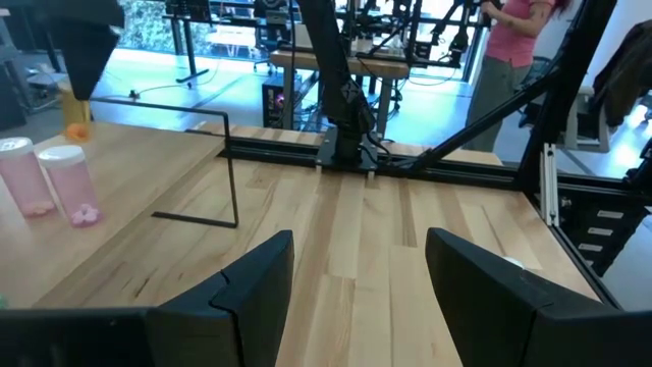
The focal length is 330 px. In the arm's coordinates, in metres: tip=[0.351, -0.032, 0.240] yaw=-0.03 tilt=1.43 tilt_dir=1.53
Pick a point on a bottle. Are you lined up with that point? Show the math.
Bottle: at (21, 172)
Spot straight below the gripper: below the picture
Gap right in the picture ≈ -0.242 m
Gap up in the picture ≈ 0.137 m
Picture right, in the arm's axes = (cos(yaw), sin(yaw)) = (cos(-0.03), sin(-0.03)) = (1.000, -0.030)
Picture up, in the arm's axes = (-sin(yaw), cos(yaw)) = (0.030, 1.000)
Move = gap right × picture right + gap up × picture up = -0.242 × (1.000, -0.030) + 0.137 × (0.030, 1.000) = (-0.238, 0.144) m
Target = tip + move = (0.351, -0.032) + (-0.238, 0.144) = (0.113, 0.112) m
Length of the move = √((-0.238)² + 0.144²) = 0.278 m
Lined up (within 0.02 m)? 0.278 ≥ 0.02, so no
